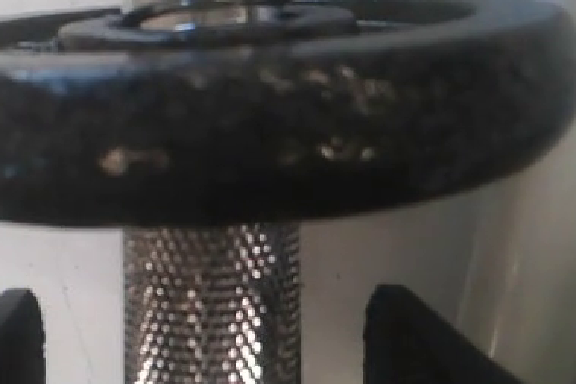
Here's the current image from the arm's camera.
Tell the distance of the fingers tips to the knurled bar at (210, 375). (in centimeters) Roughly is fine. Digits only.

3

